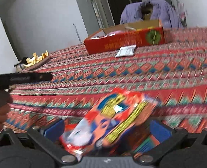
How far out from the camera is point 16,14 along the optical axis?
2.98 meters

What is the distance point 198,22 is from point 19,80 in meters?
1.64

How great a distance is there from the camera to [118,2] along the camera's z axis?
13.518 ft

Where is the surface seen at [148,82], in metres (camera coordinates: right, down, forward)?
(0.097, -0.003, 0.279)

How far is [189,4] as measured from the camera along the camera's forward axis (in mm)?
1174

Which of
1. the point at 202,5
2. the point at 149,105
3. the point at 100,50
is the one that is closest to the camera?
the point at 149,105

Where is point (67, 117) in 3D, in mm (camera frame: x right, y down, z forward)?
(-77, 69, 264)

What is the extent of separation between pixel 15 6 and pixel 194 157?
14.963 ft

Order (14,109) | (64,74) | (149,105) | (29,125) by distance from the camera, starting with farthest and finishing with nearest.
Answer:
(64,74) > (14,109) > (29,125) > (149,105)

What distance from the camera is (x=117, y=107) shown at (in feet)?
0.67

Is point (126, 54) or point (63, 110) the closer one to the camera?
point (63, 110)

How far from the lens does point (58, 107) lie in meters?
0.30

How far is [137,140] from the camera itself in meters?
0.17

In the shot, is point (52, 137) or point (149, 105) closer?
point (52, 137)

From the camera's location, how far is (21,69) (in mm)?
2181

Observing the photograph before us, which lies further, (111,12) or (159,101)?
(111,12)

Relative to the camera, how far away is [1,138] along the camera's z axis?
0.209 ft

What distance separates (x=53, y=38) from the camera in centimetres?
318.5

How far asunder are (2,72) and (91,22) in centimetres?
241.5

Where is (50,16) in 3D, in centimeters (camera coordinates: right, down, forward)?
(-133.3, -169.6, 281.2)

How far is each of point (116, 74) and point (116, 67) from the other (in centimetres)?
4.8

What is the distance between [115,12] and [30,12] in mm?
2928

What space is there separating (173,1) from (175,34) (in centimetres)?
239.0
